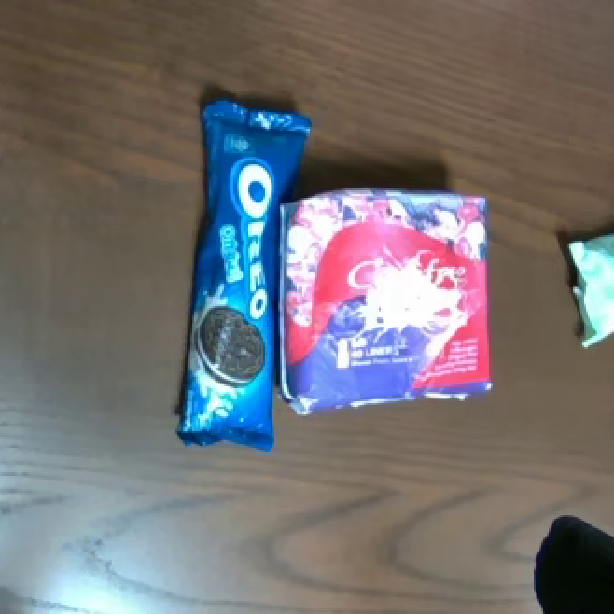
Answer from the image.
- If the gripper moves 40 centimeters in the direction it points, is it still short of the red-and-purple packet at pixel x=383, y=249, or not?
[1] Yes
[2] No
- [2] No
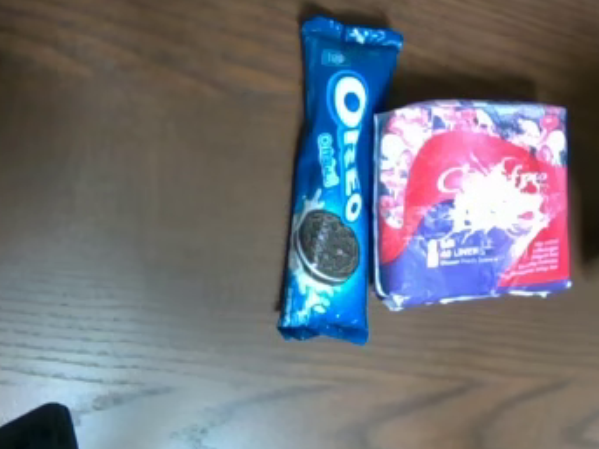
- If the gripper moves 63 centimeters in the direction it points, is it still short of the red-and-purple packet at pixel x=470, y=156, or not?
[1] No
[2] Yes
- [1] No
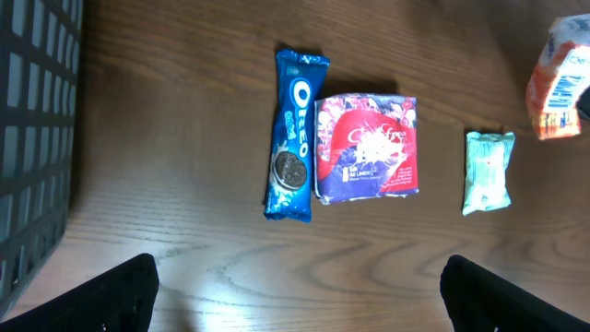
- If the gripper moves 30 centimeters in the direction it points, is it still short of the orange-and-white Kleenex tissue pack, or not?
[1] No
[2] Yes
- [1] No
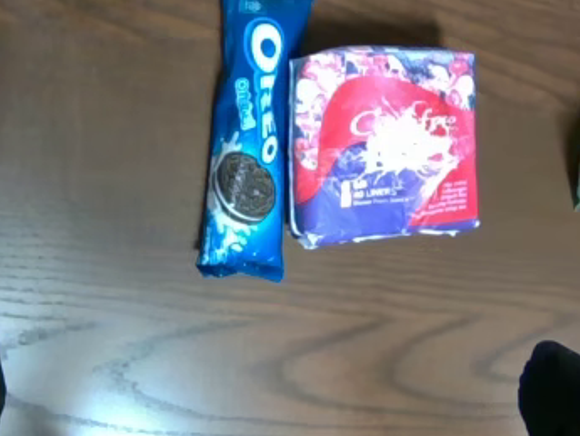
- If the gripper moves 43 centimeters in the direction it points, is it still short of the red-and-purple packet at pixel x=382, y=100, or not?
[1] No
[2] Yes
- [1] No
